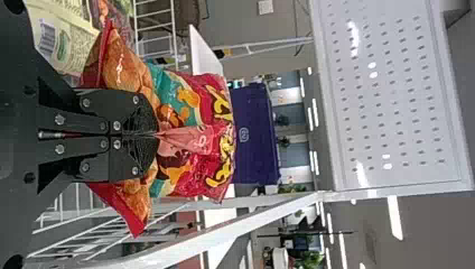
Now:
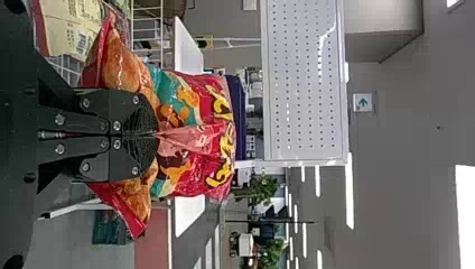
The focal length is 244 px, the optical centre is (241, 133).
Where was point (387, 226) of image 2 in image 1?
[447, 238]
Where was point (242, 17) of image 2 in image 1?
[259, 21]
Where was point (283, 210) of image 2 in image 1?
[317, 220]
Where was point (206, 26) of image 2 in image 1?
[222, 35]
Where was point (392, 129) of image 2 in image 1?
hidden
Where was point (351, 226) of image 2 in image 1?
[399, 238]
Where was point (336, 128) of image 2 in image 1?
[444, 135]
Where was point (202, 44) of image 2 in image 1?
[219, 53]
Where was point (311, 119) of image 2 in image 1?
[401, 124]
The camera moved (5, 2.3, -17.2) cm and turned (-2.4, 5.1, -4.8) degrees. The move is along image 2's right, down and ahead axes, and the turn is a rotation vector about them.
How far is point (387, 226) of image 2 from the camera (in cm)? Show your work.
Match in image 1: (447, 238)
Lens distortion: small
Corrected for the turn = (447, 238) rotated by (2.4, -5.1, 4.8) degrees = (401, 234)
Shift in x = 401 - 387 = 14 px
Pixels from centre = 401 - 241 = 160 px
Depth = (focal length × move right - pixels from centre × move ahead) / shift = (244 × 5 - 160 × (-17.2)) / 14 = (1220 - (-2752)) / 14 = 3972 / 14 = 283.7 cm
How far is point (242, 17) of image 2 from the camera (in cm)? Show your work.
Match in image 1: (259, 21)
Lens distortion: small
Corrected for the turn = (259, 21) rotated by (2.4, -5.1, 4.8) degrees = (247, 10)
Shift in y = 10 - 17 = -7 px, too small to triangulate
Estimated depth ≈ 230.9 cm
